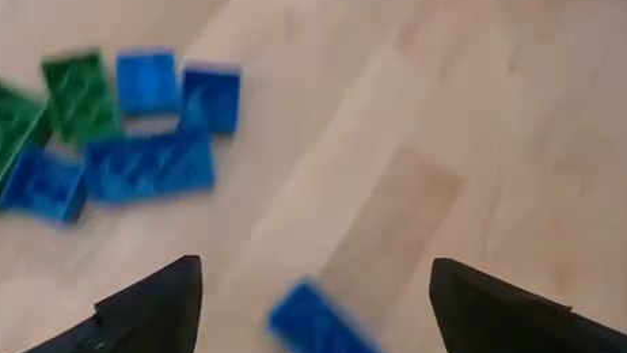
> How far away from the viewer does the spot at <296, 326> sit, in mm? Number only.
227
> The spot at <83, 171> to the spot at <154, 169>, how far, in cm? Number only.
3.5
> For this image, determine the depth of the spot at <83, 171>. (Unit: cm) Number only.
21.3
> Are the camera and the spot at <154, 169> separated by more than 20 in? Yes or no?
no
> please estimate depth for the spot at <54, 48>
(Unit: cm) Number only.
24.5
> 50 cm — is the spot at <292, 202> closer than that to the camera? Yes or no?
yes
